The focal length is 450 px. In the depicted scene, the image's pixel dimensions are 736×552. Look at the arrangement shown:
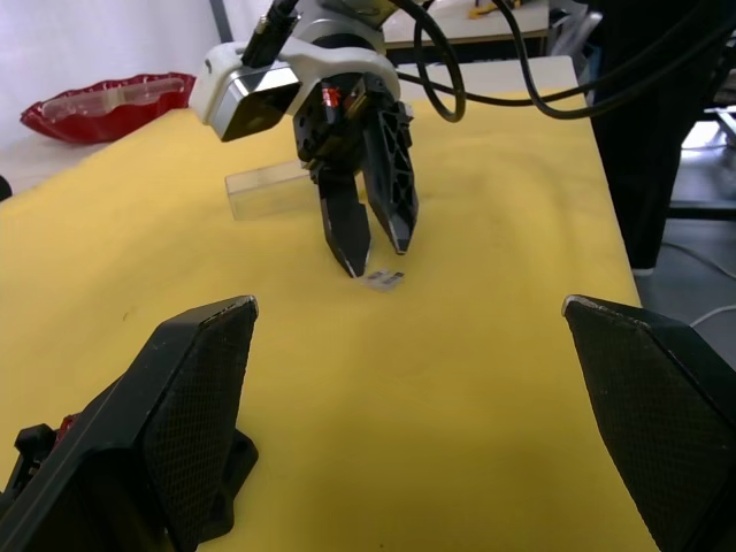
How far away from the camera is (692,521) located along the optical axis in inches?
2.47

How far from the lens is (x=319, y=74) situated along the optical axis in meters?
0.239

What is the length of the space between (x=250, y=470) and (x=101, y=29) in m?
1.013

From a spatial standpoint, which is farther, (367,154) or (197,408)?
(367,154)

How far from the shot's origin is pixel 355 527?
13.7 cm

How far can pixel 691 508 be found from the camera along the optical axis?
6.3cm

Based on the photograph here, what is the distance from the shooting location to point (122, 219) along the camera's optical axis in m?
0.364

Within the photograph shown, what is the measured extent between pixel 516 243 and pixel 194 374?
0.221 m

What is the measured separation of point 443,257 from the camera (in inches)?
9.94

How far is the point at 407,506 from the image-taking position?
13.9 cm

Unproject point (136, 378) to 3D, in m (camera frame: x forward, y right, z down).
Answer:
(0.064, -0.033, 0.015)

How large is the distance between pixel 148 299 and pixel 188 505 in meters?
0.221

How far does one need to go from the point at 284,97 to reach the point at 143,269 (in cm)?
14.6

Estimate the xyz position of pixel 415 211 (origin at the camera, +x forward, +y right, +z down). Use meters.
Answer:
(0.250, 0.025, -0.034)

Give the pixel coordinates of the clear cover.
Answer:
(267, 190)

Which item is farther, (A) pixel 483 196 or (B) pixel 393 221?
(A) pixel 483 196

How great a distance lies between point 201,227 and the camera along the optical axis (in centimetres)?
32.9

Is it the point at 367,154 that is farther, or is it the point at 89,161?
the point at 89,161
